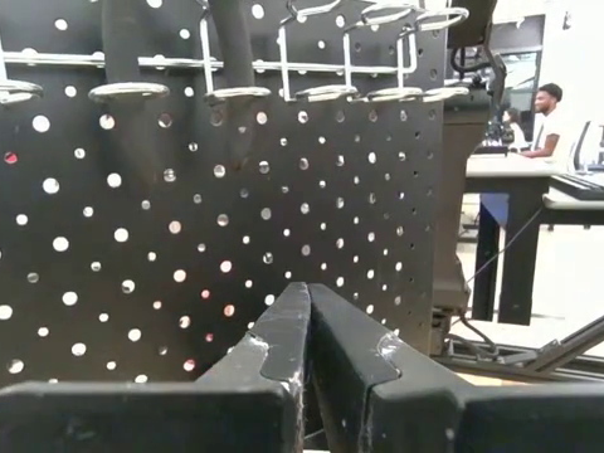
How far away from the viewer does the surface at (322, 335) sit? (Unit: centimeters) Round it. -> I'd say 8 centimeters.
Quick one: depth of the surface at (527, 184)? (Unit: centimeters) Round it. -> Roughly 112 centimeters.
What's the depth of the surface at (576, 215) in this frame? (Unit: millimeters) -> It's 1090 millimeters away.
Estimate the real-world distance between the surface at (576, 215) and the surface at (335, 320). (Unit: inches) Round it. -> Close to 48 inches.
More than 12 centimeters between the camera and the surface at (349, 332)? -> Nope
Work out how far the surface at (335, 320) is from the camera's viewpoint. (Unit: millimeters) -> 82 millimeters or so.
